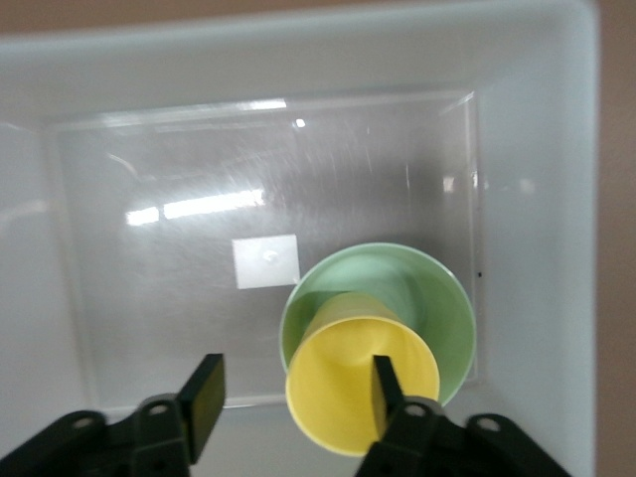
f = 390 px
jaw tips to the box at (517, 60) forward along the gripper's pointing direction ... 5.7 cm.
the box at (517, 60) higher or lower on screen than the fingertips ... Higher.
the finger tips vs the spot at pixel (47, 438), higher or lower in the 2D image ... Higher.
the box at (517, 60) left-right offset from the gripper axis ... Right 11.6 cm.
